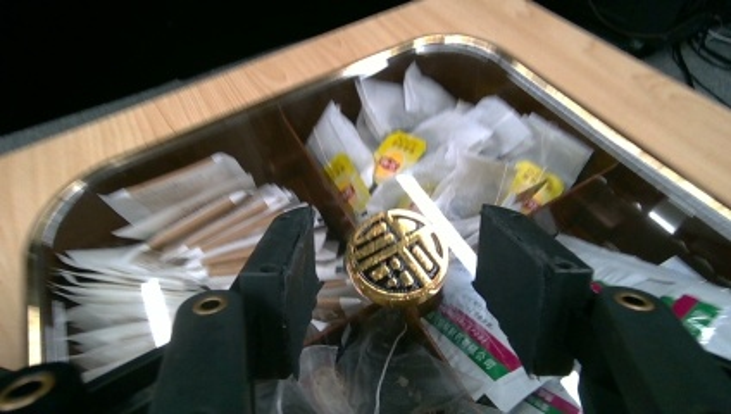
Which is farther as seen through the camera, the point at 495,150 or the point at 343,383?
the point at 495,150

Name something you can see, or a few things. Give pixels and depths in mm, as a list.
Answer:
- gold knob (397, 259): 137 mm

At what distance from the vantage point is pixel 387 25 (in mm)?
356

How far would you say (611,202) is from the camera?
0.603 ft

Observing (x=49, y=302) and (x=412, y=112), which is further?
(x=412, y=112)

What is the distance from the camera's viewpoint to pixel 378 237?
0.466 ft

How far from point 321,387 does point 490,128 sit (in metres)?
0.150

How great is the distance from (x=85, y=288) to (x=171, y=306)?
0.041 meters

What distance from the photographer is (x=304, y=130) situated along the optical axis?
21.7cm

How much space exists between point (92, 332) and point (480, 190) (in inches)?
6.78

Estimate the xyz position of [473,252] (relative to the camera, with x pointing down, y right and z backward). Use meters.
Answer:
(0.019, 0.045, -0.157)

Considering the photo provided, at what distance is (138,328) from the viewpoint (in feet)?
0.467

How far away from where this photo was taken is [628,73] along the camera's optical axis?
0.957 ft

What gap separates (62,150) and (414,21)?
0.316 m

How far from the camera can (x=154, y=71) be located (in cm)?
96.4

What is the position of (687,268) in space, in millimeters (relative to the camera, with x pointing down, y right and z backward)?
(26, 138, -159)

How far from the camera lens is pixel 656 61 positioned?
1.328 metres

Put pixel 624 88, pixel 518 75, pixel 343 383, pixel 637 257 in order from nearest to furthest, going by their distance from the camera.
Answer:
pixel 343 383 → pixel 637 257 → pixel 518 75 → pixel 624 88
